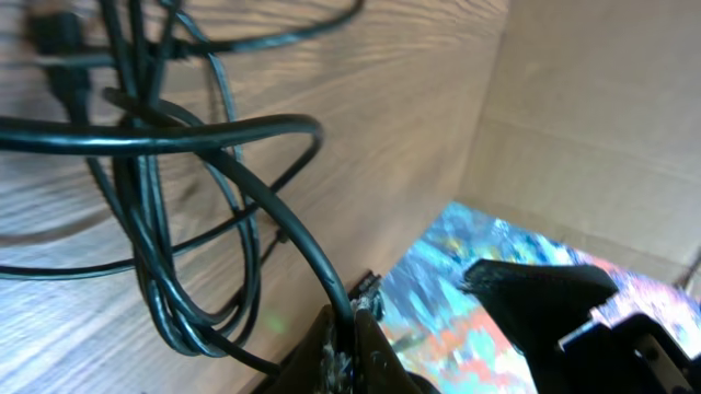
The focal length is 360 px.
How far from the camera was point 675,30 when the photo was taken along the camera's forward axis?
528 mm

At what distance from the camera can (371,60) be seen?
1.018ft

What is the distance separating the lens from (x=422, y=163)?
53.2 centimetres

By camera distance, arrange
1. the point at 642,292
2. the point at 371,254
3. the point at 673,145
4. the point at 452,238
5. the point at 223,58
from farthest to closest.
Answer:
the point at 452,238, the point at 642,292, the point at 673,145, the point at 371,254, the point at 223,58

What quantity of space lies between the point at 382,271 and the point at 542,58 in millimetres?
476

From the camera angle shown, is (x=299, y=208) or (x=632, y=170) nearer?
(x=299, y=208)

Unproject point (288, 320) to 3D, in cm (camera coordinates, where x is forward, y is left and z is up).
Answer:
(35.6, 6.3, -12.3)

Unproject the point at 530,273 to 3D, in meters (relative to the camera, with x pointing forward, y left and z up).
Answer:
(0.181, -0.092, -0.039)

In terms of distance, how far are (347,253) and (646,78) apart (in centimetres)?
56.4

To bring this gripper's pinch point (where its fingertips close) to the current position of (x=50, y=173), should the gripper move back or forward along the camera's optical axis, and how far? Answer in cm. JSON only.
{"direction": "forward", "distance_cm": 4.6}

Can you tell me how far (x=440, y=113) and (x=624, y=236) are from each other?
18.49 inches

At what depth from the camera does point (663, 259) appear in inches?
25.84

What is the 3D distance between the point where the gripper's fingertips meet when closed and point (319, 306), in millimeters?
327

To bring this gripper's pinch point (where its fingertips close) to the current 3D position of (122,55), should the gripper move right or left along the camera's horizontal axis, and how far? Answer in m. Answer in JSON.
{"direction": "left", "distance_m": 0.090}

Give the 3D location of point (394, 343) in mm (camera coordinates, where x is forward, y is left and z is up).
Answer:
(1200, -146, -492)

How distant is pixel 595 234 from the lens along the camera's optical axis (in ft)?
2.313

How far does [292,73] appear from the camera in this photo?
9.26 inches

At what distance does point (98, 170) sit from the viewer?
149 mm

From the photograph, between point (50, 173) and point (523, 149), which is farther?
point (523, 149)

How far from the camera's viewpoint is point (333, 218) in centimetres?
35.8

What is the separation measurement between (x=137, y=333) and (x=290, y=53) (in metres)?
0.193

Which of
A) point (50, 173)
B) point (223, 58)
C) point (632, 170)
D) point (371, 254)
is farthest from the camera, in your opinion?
point (632, 170)

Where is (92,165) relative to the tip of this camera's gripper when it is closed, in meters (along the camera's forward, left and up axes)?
(0.053, 0.108, 0.047)

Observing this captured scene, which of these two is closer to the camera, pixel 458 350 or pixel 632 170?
pixel 632 170

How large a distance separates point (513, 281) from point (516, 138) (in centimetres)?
60.9

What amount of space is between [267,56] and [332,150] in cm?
11.2

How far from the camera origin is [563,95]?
63.9cm
